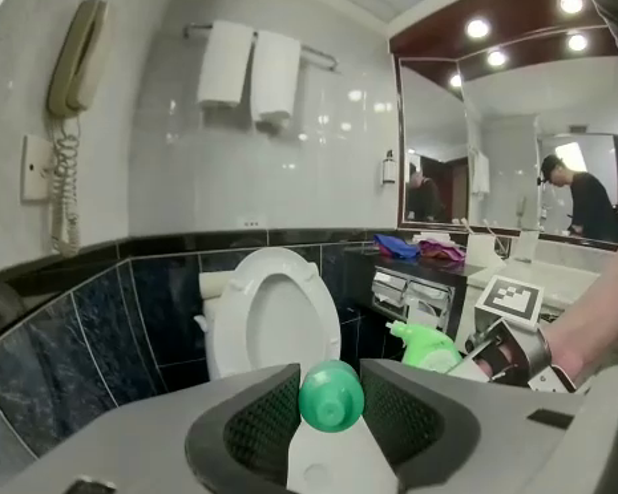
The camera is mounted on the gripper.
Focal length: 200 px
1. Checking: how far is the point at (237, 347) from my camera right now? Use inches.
The camera is 17.0 inches from the point at (237, 347).
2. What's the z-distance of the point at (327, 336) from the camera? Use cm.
Somewhere near 55.2 centimeters.
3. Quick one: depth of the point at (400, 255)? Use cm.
Looks like 66.5 centimeters.
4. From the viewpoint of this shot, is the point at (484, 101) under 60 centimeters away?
No
